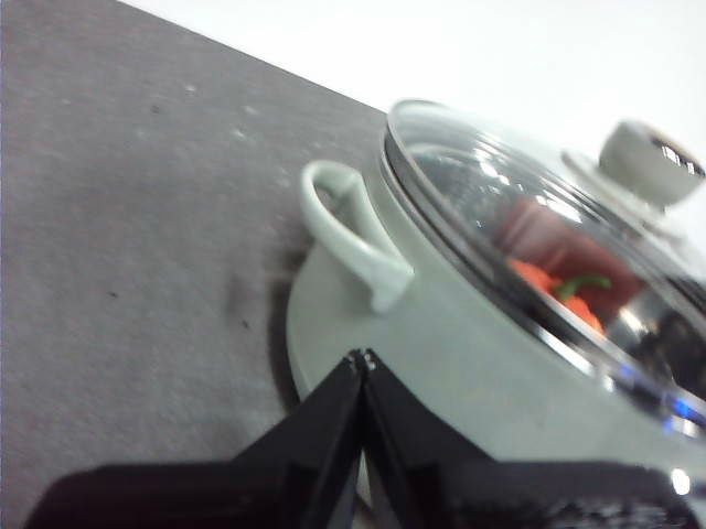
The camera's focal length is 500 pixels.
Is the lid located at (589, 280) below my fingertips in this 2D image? No
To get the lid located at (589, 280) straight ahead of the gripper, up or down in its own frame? Down
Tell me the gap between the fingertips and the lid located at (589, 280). About 20.5 cm
